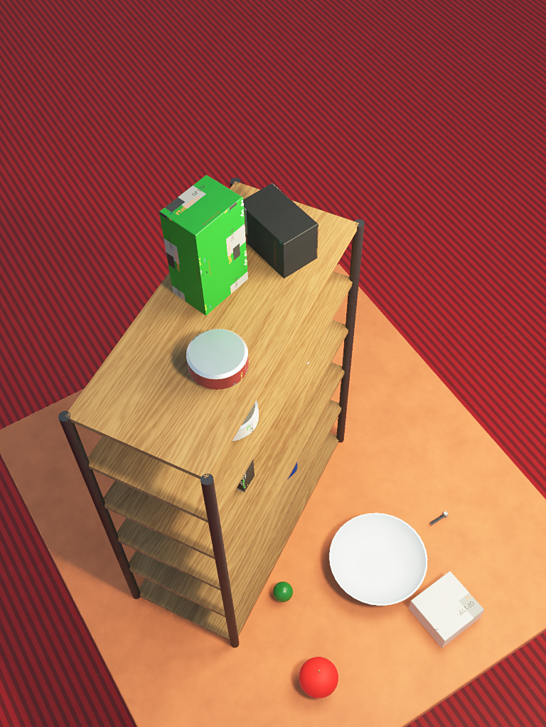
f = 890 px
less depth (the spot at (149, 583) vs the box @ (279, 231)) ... the box @ (279, 231)
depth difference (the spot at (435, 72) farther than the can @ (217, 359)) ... 2.5 meters
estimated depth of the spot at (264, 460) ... 1.5 meters
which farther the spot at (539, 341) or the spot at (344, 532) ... the spot at (539, 341)
